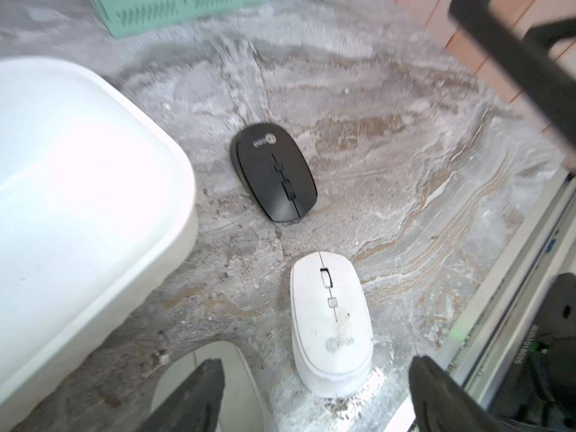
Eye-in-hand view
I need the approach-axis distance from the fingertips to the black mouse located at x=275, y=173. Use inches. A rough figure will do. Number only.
6
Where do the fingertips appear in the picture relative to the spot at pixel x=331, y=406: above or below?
Above.
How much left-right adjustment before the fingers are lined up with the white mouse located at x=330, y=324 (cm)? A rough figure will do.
right: 1
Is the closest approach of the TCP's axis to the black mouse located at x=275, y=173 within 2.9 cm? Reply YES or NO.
NO.
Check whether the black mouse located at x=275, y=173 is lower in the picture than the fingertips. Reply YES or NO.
NO.
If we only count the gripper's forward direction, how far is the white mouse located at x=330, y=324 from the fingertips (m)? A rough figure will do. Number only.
0.07
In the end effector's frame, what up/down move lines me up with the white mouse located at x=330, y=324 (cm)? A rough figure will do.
down: 5
